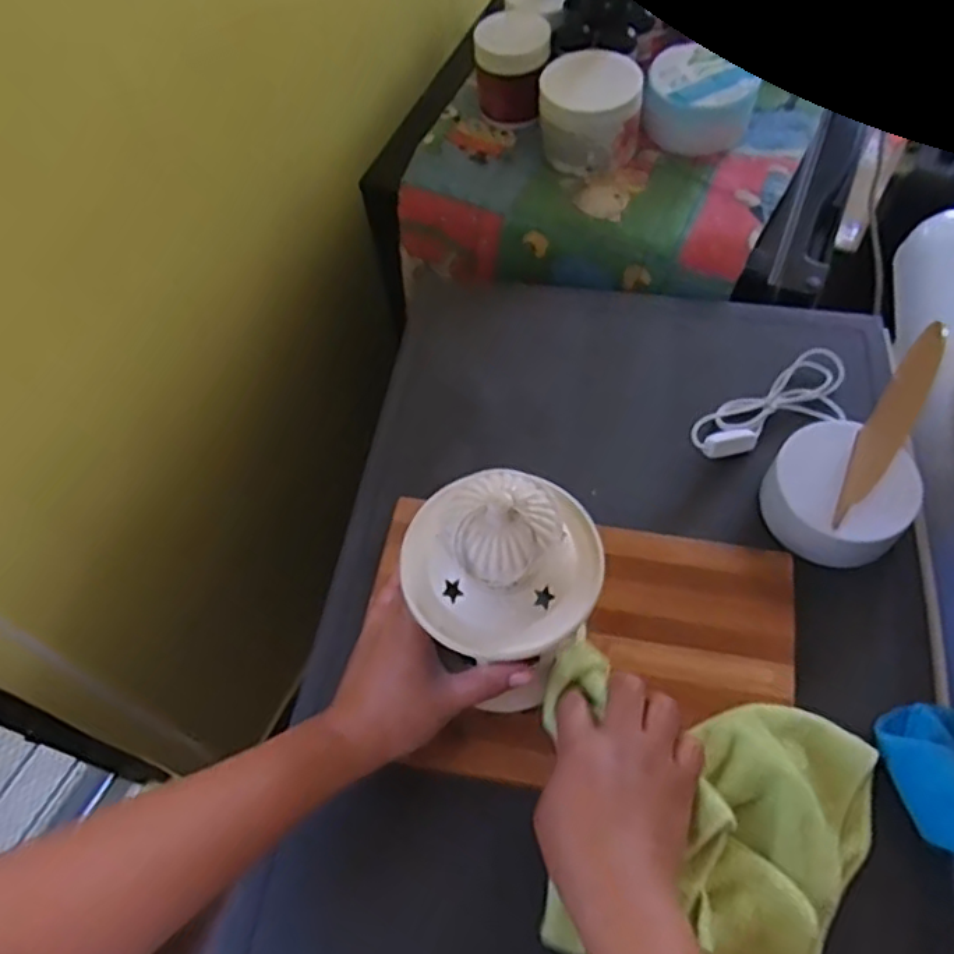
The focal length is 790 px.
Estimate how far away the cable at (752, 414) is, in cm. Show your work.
Edges: (689, 432), (844, 378)
True size ~ 12.5 cm
Size in the image = sqrt((844 - 689)**2 + (432 - 378)**2) = 164 px
Distance from the camera = focal length * true size / size in the image = 790 * 12.5 / 164 = 60.2 cm
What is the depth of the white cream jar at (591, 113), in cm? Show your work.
Edges: (587, 49), (587, 176)
True size ~ 11.6 cm
Size in the image = 176 - 49 = 127 px
Distance from the camera = focal length * true size / size in the image = 790 * 11.6 / 127 = 72.2 cm
